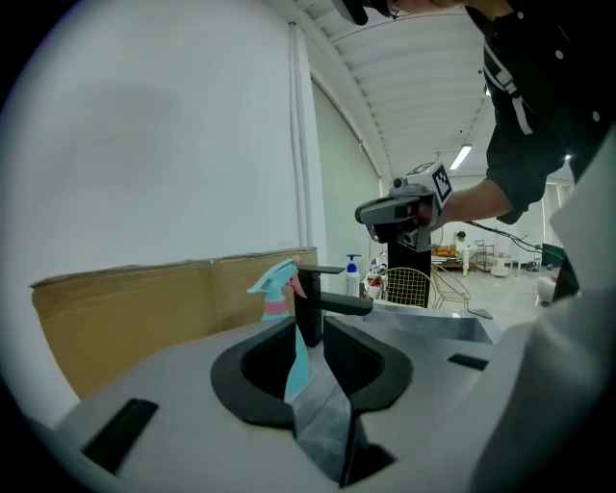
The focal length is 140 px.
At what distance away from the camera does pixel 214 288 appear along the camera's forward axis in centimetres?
22.1

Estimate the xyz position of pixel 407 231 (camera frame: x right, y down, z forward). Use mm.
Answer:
(182, -24, 235)

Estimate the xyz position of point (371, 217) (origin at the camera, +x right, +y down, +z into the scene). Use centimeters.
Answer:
(9.3, -4.1, 20.3)

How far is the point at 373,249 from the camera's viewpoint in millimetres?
2494

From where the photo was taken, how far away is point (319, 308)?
25.9 cm

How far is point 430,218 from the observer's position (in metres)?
0.194

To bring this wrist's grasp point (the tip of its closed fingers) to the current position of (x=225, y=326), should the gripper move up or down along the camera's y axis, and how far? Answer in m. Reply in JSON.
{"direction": "down", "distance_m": 0.099}

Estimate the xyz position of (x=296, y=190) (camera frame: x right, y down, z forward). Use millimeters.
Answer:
(-36, -175, 447)

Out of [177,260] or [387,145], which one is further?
[387,145]

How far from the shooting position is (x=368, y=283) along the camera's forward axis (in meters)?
1.799

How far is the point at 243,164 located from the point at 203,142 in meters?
0.099

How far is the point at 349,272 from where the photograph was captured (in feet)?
1.435

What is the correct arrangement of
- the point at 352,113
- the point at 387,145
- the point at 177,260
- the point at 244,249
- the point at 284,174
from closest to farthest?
the point at 177,260
the point at 244,249
the point at 284,174
the point at 352,113
the point at 387,145

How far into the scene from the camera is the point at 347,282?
0.433 meters

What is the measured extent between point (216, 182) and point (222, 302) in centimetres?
23.0

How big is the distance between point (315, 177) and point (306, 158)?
0.241 feet

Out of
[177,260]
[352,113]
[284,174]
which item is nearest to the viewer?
[177,260]

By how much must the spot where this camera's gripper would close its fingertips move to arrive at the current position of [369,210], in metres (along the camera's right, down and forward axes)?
(0.081, -0.104, 0.090)

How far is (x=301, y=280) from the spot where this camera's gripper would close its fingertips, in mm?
167

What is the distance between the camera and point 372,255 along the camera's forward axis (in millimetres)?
2307

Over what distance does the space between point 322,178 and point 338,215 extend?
0.327m

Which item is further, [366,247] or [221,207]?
[366,247]

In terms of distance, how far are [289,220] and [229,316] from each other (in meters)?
0.287

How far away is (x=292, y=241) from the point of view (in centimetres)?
42.1

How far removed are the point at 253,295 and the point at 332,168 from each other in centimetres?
113.3

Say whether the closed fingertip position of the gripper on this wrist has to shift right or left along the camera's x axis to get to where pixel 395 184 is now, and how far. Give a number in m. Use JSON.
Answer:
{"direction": "right", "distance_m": 0.157}

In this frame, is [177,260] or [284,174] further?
[284,174]
